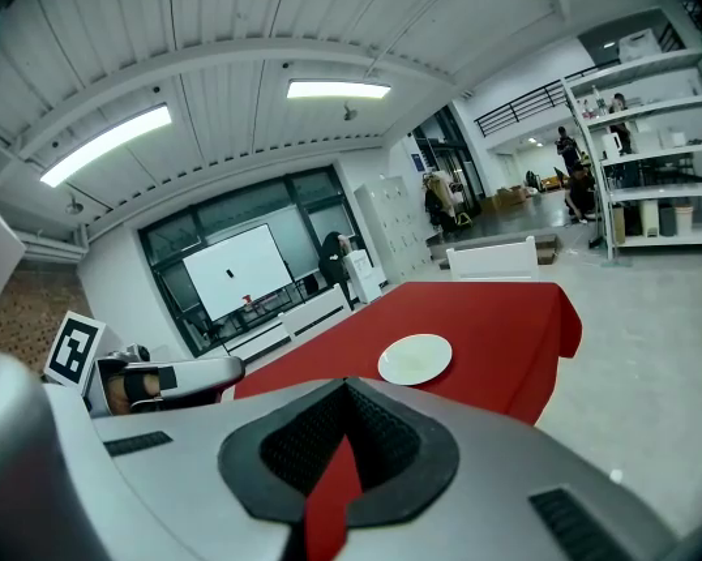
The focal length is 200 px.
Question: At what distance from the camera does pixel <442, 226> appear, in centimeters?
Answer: 392.9 cm

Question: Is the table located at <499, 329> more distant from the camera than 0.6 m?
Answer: No

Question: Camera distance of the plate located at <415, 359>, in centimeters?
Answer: 37.3 cm

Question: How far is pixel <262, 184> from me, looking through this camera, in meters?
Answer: 3.060 m

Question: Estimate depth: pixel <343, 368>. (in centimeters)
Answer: 44.9 cm

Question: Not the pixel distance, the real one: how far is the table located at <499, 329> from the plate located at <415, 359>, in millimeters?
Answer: 185 mm

